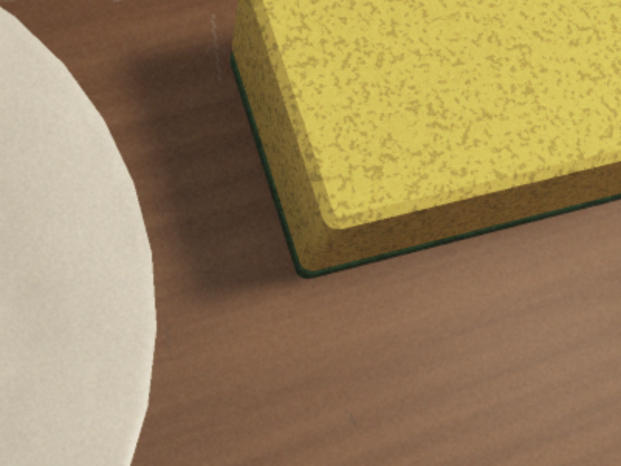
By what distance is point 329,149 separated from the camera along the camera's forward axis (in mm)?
162

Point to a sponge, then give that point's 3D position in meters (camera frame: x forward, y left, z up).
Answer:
(465,82), at (0.173, -0.033, 0.032)

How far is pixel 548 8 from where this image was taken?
0.184 metres

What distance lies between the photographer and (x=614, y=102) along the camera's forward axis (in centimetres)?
17.8

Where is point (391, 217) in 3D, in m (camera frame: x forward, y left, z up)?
(0.162, -0.016, 0.003)

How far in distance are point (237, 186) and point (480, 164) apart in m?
0.063

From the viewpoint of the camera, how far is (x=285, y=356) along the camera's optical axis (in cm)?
18.6

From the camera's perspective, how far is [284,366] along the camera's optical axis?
7.27 inches

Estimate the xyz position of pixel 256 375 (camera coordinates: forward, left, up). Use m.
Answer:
(0.183, 0.013, -0.034)

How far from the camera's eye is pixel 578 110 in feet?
0.578

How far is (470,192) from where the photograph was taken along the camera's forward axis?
6.53 inches

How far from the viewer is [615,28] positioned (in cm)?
18.5
